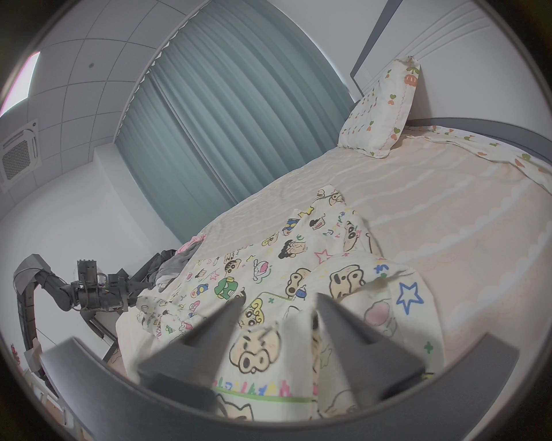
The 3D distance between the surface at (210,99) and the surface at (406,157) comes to 73 inches.
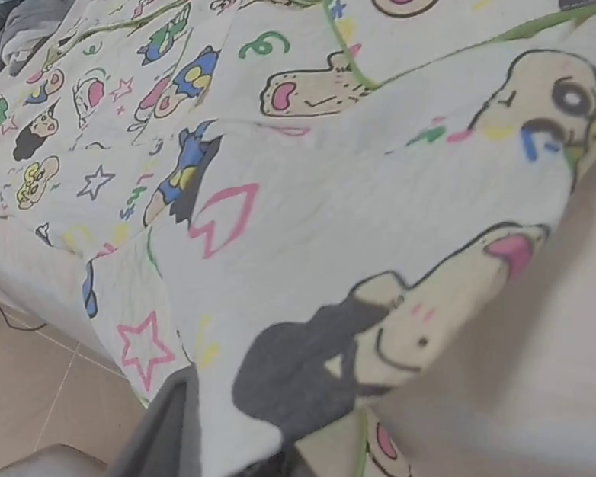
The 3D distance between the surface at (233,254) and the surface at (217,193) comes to 1 inch.
